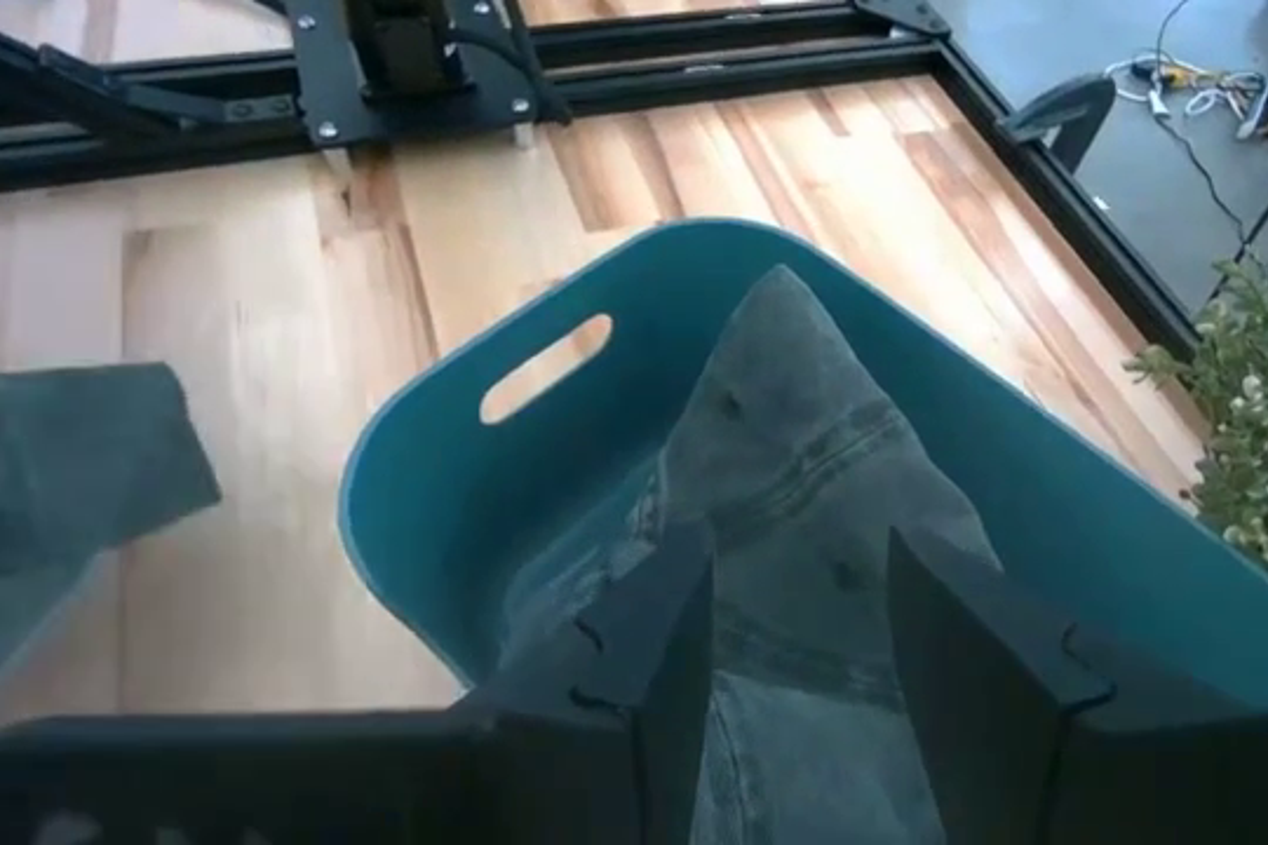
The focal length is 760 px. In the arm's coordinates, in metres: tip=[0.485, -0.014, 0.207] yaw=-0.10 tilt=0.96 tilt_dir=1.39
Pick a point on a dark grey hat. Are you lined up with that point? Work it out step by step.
Dark grey hat: at (778, 508)
Spot straight below the gripper: (705, 795)
Offset right in the picture ≈ 0.013 m
Offset up in the picture ≈ 0.066 m
Picture right, in the arm's axes = (cos(yaw), sin(yaw)) = (cos(-0.10), sin(-0.10)) = (0.995, -0.100)
Picture up, in the arm's axes = (-sin(yaw), cos(yaw)) = (0.100, 0.995)
Move = offset right × picture right + offset up × picture up = 0.013 × (0.995, -0.100) + 0.066 × (0.100, 0.995) = (0.020, 0.064) m
Goal = tip + move = (0.485, -0.014) + (0.020, 0.064) = (0.505, 0.050) m
Length of the move = √(0.020² + 0.064²) = 0.067 m
Lined up (within 0.02 m)? 0.067 ≥ 0.02, so no
